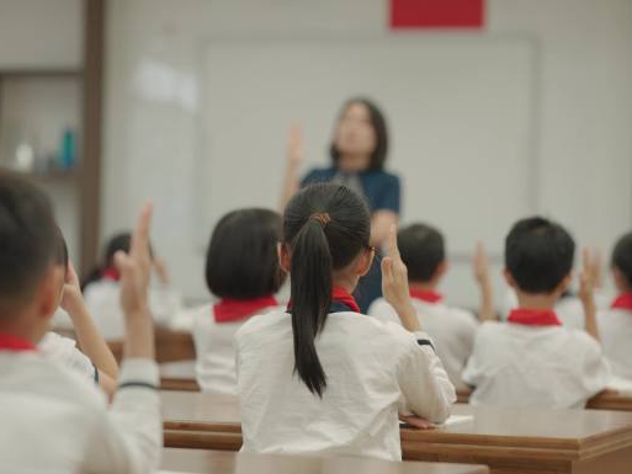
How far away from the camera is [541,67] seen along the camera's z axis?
11.1m

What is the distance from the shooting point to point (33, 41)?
12464mm

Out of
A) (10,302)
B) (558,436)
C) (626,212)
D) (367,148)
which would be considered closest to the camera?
(10,302)

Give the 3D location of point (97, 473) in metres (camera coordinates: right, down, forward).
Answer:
(-0.23, 0.25, 2.21)

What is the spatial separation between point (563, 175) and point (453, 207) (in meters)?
0.62

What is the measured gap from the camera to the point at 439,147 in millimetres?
11245

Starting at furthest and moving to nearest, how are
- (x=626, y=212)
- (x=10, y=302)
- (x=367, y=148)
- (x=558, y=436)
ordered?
(x=626, y=212) → (x=367, y=148) → (x=558, y=436) → (x=10, y=302)

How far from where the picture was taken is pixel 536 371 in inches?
191

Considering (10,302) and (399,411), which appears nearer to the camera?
(10,302)

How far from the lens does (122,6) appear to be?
469 inches

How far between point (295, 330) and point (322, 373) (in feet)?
0.32

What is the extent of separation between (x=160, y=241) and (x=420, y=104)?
5.75 ft

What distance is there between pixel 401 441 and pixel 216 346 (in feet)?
5.65

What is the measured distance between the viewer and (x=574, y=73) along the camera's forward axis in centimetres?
1101

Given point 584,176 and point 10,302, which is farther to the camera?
point 584,176

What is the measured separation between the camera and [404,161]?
1134 cm

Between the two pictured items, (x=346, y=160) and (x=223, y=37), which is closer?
(x=346, y=160)

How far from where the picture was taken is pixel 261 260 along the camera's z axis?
5.14 metres

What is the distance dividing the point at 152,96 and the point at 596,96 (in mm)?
2575

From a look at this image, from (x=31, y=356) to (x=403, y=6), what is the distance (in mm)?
9288

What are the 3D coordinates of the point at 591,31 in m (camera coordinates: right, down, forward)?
(1.46, -1.09, 11.00)

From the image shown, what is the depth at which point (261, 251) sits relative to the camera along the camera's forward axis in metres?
5.12

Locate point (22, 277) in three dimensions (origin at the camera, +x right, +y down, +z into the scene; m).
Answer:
(-0.30, 0.04, 2.16)
